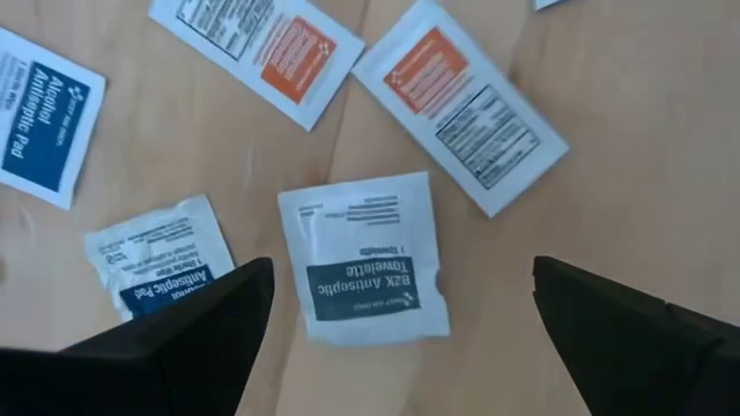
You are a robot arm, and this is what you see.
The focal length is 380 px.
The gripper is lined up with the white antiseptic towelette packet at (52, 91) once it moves 4.6in to the left and 2.0in up.
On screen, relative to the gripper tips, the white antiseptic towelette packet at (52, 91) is higher.
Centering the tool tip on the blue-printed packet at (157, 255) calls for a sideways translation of 3.4in to the left.
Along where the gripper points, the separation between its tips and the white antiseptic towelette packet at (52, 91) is 1.3in.
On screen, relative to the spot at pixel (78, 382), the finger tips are higher.
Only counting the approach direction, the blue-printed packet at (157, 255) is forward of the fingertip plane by 0.8in.
